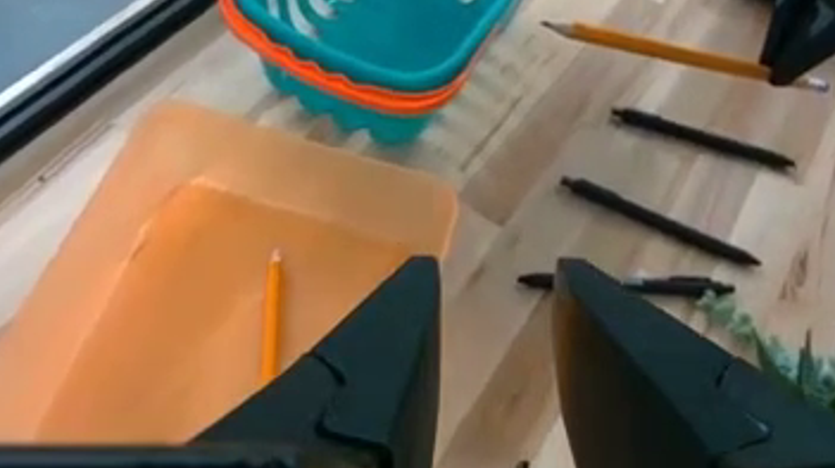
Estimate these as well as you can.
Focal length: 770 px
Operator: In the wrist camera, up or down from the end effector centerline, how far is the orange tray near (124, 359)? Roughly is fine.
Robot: Looks like 19 cm down.
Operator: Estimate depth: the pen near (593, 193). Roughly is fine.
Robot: Maybe 53 cm.
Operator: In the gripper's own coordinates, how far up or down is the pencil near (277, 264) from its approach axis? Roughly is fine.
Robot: Move 16 cm down.
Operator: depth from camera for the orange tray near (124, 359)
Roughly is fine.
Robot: Its depth is about 41 cm.
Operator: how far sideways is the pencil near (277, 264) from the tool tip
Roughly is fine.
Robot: About 11 cm left.
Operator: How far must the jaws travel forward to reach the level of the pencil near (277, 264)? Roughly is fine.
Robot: 31 cm in the pointing direction.
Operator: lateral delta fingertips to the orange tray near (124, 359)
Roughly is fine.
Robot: About 18 cm left, I think.
